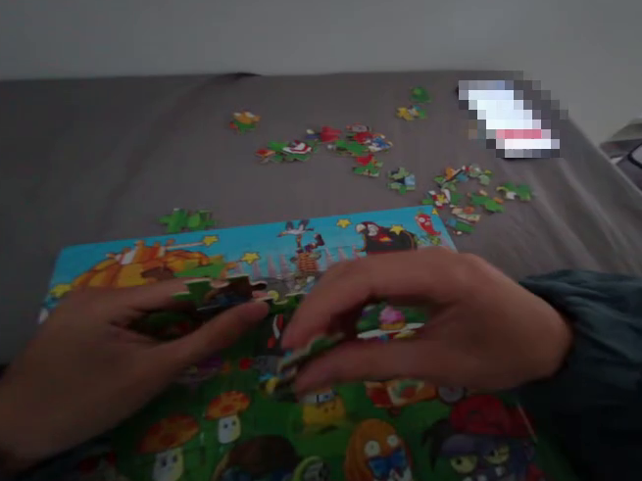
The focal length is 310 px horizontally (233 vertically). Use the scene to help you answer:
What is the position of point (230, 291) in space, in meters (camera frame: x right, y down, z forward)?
(-0.044, 0.033, 0.175)

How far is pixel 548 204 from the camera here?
0.29m

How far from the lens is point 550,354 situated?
12.3 centimetres

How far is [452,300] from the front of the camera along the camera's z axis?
111 mm

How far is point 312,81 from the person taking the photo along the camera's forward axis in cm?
36.9

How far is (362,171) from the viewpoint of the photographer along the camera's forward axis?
304 millimetres

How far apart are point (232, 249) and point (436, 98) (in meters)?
0.34

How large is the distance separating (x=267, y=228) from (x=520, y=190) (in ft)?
0.85

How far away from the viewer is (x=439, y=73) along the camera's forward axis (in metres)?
0.38

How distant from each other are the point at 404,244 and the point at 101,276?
0.743 feet

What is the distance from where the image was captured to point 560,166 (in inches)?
12.25

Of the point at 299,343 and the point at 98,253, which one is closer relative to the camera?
the point at 299,343

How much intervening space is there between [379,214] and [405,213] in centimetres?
2.5

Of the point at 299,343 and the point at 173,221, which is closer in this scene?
the point at 299,343

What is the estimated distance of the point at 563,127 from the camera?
33.8cm

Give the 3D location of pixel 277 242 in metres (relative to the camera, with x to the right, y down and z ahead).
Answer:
(-0.034, 0.001, 0.270)

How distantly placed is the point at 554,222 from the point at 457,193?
0.343 feet

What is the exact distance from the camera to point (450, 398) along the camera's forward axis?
21.6 centimetres

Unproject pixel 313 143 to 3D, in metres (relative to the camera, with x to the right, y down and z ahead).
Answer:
(-0.008, -0.136, 0.319)

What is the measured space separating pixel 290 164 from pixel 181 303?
195 millimetres
